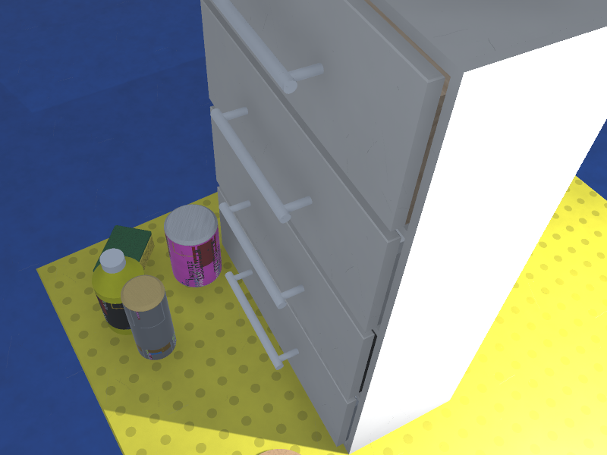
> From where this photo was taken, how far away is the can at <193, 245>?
approx. 0.835 m
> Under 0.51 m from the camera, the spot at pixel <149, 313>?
no
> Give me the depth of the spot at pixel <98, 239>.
approx. 1.720 m
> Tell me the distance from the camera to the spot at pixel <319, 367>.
approx. 0.712 m
